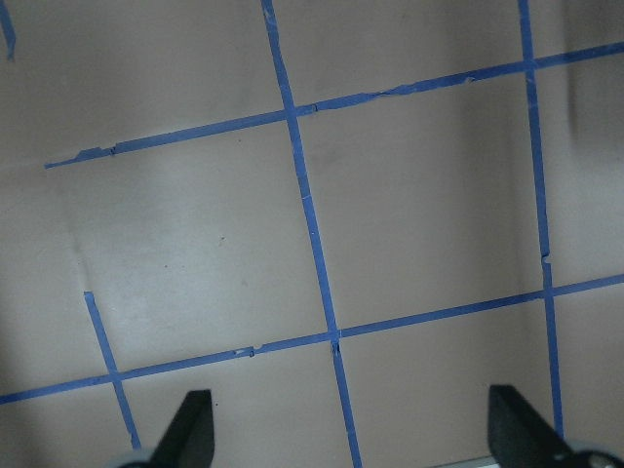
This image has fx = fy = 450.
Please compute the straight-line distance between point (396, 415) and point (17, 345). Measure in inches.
As the crow flies, point (396, 415) to point (17, 345) is 16.7 in.
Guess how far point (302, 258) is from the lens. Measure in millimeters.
Point (302, 258) appears at a camera distance of 476 mm.
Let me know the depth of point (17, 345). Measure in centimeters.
Point (17, 345) has a depth from the camera of 48.8 cm.
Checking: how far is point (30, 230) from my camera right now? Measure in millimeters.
Point (30, 230) lies at roughly 462 mm from the camera.
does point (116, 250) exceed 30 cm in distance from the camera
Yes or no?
yes
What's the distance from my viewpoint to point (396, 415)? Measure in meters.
Point (396, 415) sits 0.519 m from the camera.
